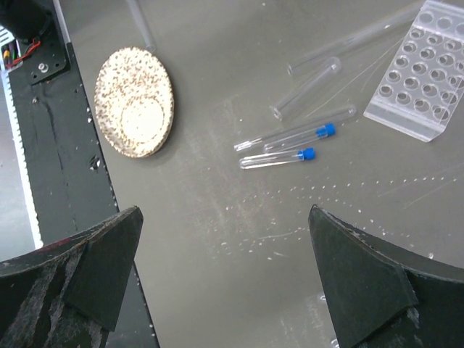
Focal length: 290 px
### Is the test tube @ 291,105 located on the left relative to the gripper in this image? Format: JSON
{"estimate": false}

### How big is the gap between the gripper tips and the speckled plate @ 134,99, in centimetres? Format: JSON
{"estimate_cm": 30.2}

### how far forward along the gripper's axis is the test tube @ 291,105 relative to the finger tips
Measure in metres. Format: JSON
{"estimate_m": 0.210}

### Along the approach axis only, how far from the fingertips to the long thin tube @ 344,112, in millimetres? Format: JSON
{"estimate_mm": 191}

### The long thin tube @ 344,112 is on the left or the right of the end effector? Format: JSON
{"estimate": "right"}

